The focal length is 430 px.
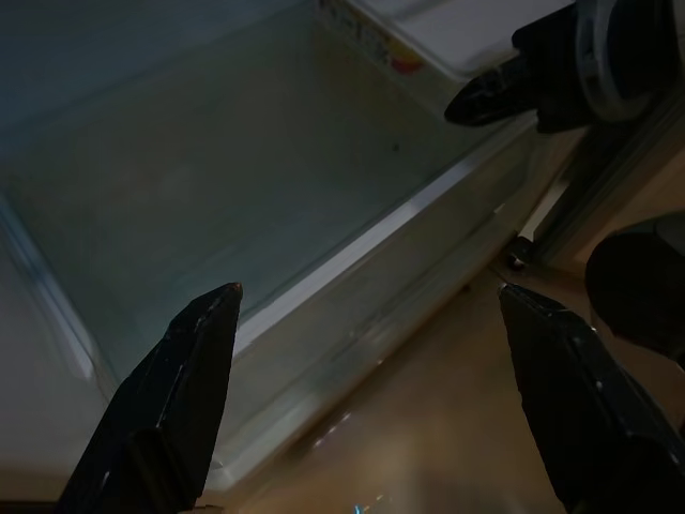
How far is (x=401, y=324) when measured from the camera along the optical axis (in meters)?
0.53

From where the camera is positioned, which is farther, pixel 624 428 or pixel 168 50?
pixel 168 50

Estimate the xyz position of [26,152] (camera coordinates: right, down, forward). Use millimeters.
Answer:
(-247, -83, 331)

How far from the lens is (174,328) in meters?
0.08

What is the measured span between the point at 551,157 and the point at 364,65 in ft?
0.76

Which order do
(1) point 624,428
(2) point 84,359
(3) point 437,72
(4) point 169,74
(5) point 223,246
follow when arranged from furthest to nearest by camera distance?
(5) point 223,246 → (4) point 169,74 → (3) point 437,72 → (2) point 84,359 → (1) point 624,428

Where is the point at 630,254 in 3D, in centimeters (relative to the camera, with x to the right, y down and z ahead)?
(20.6, -0.3, 30.3)

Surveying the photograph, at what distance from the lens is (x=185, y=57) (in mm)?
388

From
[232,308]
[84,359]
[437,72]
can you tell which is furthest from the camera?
[437,72]

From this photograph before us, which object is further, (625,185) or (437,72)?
(625,185)

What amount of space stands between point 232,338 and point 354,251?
181 millimetres

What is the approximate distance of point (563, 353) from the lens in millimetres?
77

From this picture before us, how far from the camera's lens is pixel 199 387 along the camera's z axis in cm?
7.8

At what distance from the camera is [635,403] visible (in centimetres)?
6.6

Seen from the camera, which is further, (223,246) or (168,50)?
(223,246)

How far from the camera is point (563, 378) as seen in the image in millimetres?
77

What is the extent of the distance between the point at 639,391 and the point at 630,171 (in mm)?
440

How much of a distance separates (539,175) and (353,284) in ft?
1.01

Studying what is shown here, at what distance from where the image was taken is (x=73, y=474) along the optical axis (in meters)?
0.06

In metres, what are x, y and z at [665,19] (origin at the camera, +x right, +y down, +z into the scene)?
(0.135, -0.099, 0.177)

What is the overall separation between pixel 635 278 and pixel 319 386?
0.32 m

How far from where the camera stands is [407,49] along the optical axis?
0.33 m

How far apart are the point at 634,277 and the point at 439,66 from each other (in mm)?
207
